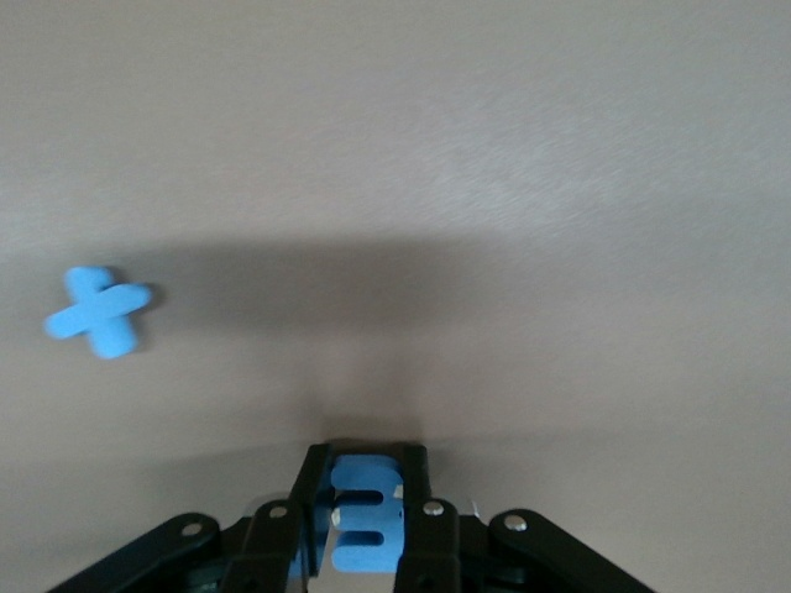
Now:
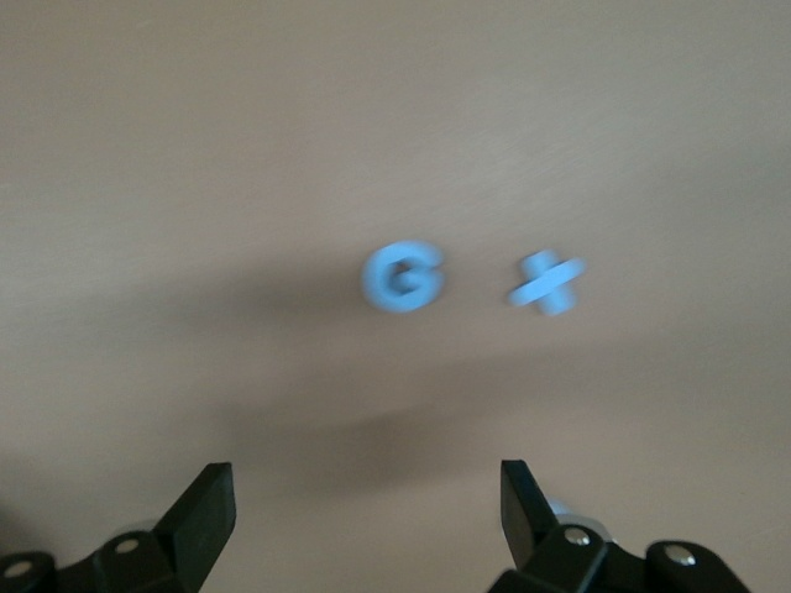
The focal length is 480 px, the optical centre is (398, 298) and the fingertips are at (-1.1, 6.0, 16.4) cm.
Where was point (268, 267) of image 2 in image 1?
out of view
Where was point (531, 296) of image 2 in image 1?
[65, 329]
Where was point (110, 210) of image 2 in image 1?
out of view
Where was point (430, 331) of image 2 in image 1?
out of view
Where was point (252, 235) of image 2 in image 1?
out of view
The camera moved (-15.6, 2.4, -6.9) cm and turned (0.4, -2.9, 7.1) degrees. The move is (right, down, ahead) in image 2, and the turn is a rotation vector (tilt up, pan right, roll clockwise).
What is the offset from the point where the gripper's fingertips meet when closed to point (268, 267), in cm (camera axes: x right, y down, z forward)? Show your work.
Match in image 1: out of view, so can't triangulate
Depth by eye ≈ 22.8 cm
Right of the camera = (x - centre x) * depth / focal length = (268 - 398) * 22.8 / 480 = -6.2 cm
Down from the camera = (y - centre y) * depth / focal length = (267 - 298) * 22.8 / 480 = -1.5 cm
Offset = (right, down, depth) - fingertips = (-6.2, -1.5, 22.8) - (-1.1, 6.0, 16.4) = (-5.1, -7.5, 6.4) cm
Would the fingertips close on that exact spot? no
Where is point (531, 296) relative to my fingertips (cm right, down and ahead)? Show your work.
Match in image 1: (65, 329)
Lens distortion: small
With the camera's turn undone = (65, 329) rotated by (-0.4, 2.9, -7.1) degrees = (106, 369)
Parallax in x = 106 - 531 = -425 px
Pixels from centre = 106 - 398 = -292 px
Depth = (focal length * move right - pixels from centre * move ahead) / parallax = (480 * (-15.6) - (-292) * (-6.9)) / (-425) = (-7488 - 2014.8) / (-425) = -9502.8 / (-425) = 22.4 cm
Right of the camera = (x - centre x) * depth / focal length = (531 - 398) * 22.4 / 480 = 6.2 cm
Down from the camera = (y - centre y) * depth / focal length = (296 - 298) * 22.4 / 480 = -0.1 cm
Offset = (right, down, depth) - fingertips = (6.2, -0.1, 22.4) - (-1.1, 6.0, 16.4) = (7.3, -6.1, 6.0) cm
Would the fingertips close on that exact spot? no
